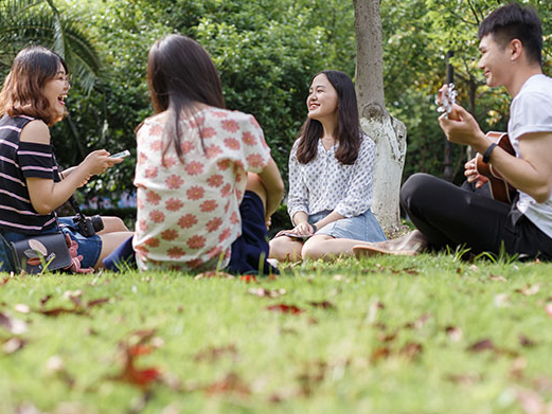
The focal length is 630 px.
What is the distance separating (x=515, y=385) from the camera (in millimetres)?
1601

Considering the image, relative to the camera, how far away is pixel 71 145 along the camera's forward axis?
14219 mm

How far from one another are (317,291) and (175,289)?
66cm

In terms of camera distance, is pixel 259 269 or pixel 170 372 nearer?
pixel 170 372

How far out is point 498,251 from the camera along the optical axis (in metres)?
4.33

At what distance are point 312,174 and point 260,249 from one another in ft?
7.27

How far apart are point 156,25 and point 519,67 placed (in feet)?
34.5

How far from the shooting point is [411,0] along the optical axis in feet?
65.4

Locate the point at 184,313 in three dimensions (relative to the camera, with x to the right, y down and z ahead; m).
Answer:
(-0.35, 0.41, 2.41)

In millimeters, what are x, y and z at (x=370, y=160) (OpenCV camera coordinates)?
(861, -426, 5764)

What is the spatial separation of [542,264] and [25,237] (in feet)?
10.9

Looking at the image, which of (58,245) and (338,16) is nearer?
(58,245)

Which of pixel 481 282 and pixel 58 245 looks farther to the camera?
pixel 58 245

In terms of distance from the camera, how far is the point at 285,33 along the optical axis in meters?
14.2

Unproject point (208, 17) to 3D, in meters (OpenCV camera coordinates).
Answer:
(-1.48, -4.13, 13.78)

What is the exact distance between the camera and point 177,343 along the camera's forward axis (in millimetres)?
1949

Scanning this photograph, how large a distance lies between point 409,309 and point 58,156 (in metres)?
13.7

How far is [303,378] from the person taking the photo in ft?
5.47

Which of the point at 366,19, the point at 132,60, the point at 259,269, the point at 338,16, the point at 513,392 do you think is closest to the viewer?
the point at 513,392

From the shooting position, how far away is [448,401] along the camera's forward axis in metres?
1.50

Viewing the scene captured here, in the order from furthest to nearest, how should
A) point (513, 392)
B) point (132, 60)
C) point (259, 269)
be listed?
point (132, 60), point (259, 269), point (513, 392)

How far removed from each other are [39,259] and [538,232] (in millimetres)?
3303

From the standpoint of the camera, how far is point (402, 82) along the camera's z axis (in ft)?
73.2
